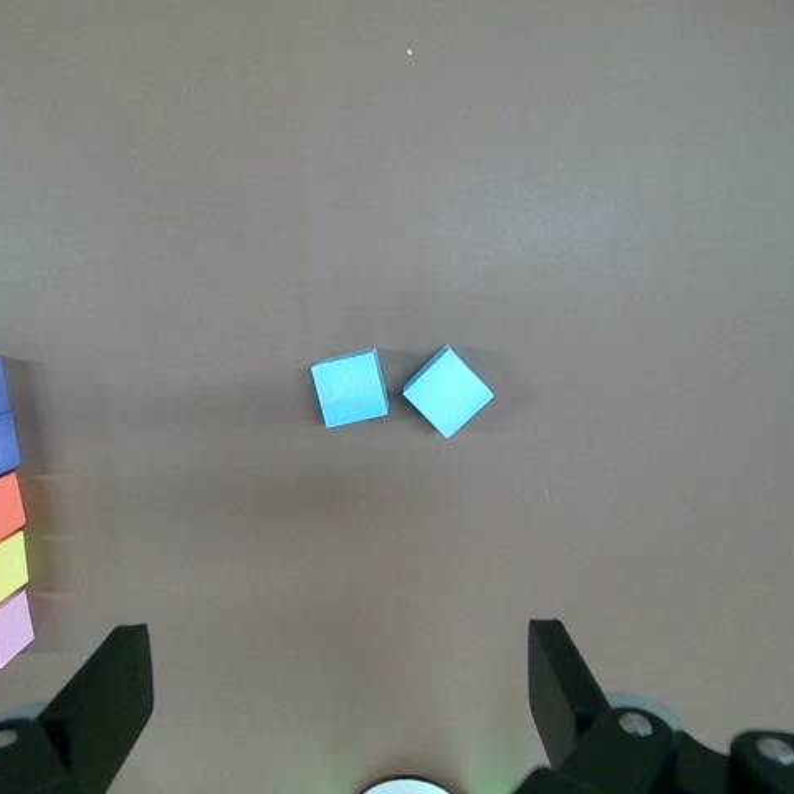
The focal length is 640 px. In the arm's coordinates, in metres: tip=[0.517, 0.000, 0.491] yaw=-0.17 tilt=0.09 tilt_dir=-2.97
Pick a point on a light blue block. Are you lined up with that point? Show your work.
Light blue block: at (447, 392)
Spot straight below the gripper: (407, 394)
Gap right in the picture ~ 0.038 m
Gap up in the picture ~ 0.002 m
Picture right, in the arm's axes = (cos(yaw), sin(yaw)) = (cos(-0.17), sin(-0.17)) = (0.986, -0.169)
Picture up, in the arm's axes = (-sin(yaw), cos(yaw)) = (0.169, 0.986)
Move = gap right * picture right + gap up * picture up = 0.038 * (0.986, -0.169) + 0.002 * (0.169, 0.986) = (0.038, -0.004) m
Goal = tip + move = (0.517, 0.000) + (0.038, -0.004) = (0.555, -0.004) m
Length of the move = sqrt(0.038**2 + (-0.004)**2) = 0.038 m
Lined up (within 0.02 m)? 0.038 >= 0.02, so no
